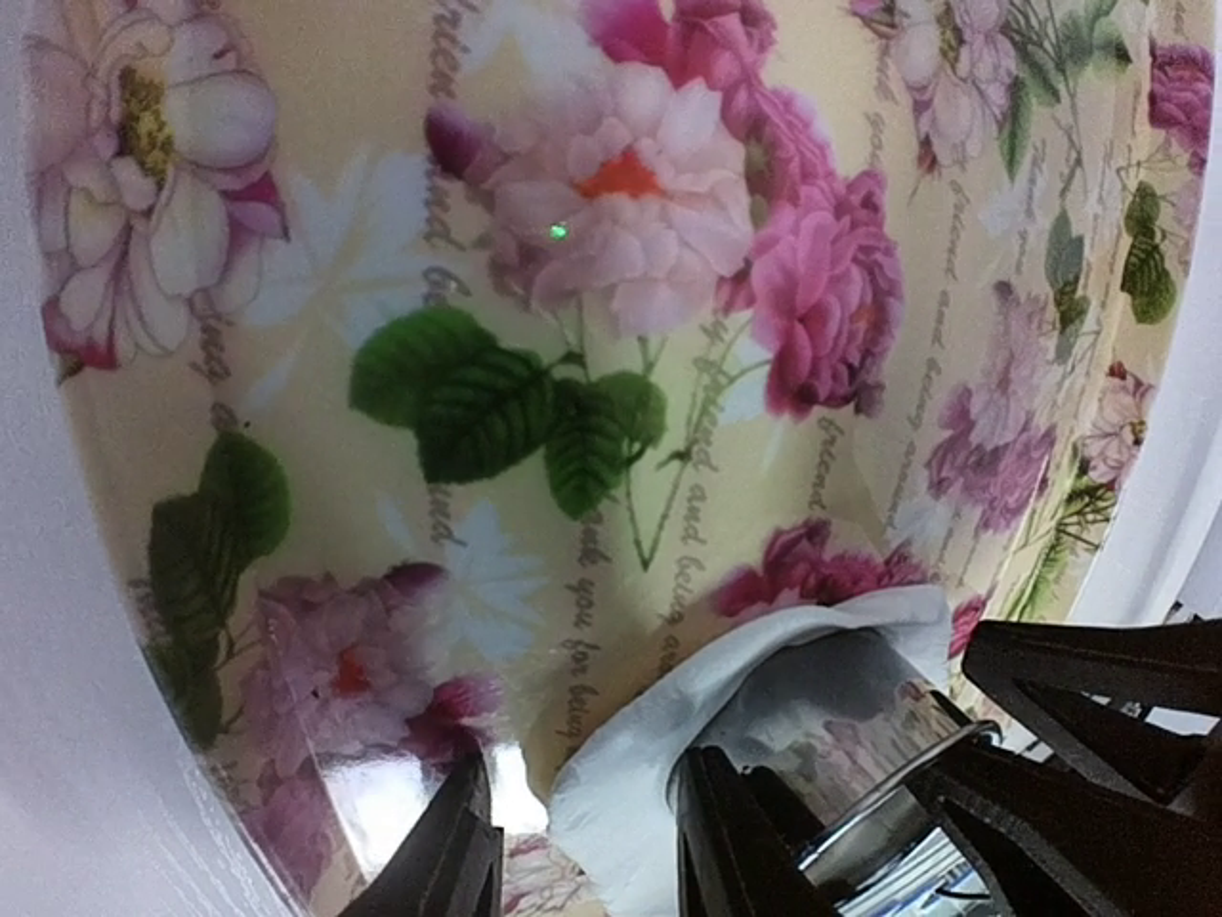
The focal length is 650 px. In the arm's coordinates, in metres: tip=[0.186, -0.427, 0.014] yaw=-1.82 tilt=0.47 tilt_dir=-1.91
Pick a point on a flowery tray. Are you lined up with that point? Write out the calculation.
Flowery tray: at (510, 344)
Where the gripper would land: (591, 769)
Offset right in the image ≈ -0.005 m
Offset up in the image ≈ 0.067 m
Image right, in the arm's axes = (cos(yaw), sin(yaw)) = (cos(-1.82), sin(-1.82)) = (-0.247, -0.969)
Image up, in the arm's axes = (-sin(yaw), cos(yaw)) = (0.969, -0.247)
Move = offset right · image right + offset up · image up = -0.005 · (-0.247, -0.969) + 0.067 · (0.969, -0.247) = (0.066, -0.012) m
New position = tip + move = (0.186, -0.427) + (0.066, -0.012) = (0.252, -0.439) m
Distance to move = √(0.066² + (-0.012)²) = 0.067 m
Lined up (within 0.02 m)? 0.067 ≥ 0.02, so no
